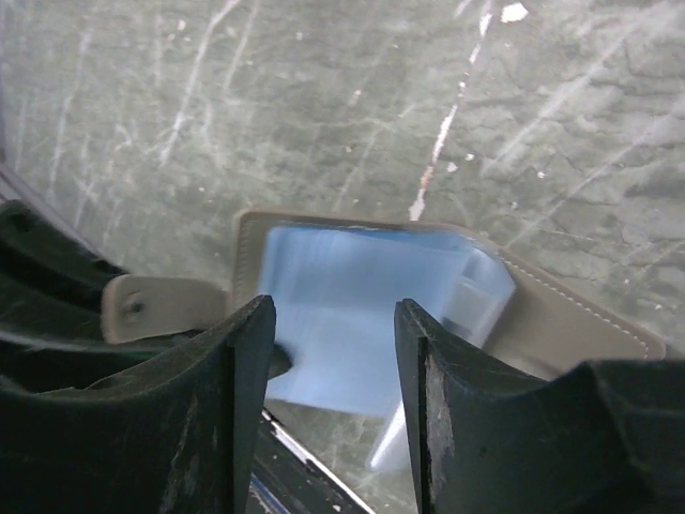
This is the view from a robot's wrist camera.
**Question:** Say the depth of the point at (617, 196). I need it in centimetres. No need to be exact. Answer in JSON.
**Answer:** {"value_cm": 15}

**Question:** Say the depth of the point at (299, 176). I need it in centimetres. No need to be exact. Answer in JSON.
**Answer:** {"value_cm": 23}

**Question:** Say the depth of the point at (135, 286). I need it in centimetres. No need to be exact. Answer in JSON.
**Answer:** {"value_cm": 13}

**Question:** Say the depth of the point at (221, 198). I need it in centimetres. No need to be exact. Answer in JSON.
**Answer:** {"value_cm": 27}

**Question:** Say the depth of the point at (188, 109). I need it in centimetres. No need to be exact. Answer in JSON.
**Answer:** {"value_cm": 27}

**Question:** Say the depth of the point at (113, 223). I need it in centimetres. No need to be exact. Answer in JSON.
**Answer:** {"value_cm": 36}

